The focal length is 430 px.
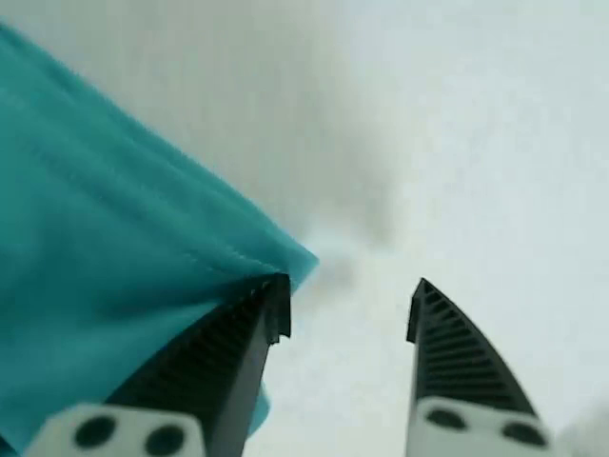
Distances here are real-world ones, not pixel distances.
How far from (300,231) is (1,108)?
90 millimetres

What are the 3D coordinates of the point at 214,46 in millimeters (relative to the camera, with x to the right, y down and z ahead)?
(-28, -52, 123)

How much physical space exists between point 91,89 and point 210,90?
0.032m

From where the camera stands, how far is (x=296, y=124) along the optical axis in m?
0.131

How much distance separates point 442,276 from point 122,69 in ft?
0.391

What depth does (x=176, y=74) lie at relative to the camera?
12.2cm

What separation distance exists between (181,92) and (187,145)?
15 millimetres

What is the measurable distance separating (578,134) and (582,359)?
0.284 feet

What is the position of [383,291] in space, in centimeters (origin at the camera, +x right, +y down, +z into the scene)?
(2.4, 2.2, 14.7)

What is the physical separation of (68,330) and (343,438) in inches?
3.91

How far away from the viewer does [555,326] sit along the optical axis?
0.162 meters

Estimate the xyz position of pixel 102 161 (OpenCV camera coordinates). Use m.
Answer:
(-0.061, -0.019, 0.124)

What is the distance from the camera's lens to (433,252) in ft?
0.485

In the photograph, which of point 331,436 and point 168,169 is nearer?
point 168,169

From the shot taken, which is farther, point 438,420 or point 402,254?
point 402,254

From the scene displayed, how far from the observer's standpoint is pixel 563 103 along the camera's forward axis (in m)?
0.146

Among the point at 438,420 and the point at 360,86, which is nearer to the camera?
the point at 438,420

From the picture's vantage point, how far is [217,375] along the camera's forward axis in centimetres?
9.1

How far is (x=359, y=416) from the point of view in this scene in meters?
0.154

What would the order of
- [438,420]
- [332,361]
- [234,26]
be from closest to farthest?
[438,420]
[234,26]
[332,361]

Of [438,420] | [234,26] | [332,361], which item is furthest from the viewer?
[332,361]

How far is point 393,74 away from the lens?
0.438 feet

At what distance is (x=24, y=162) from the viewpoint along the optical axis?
120 mm
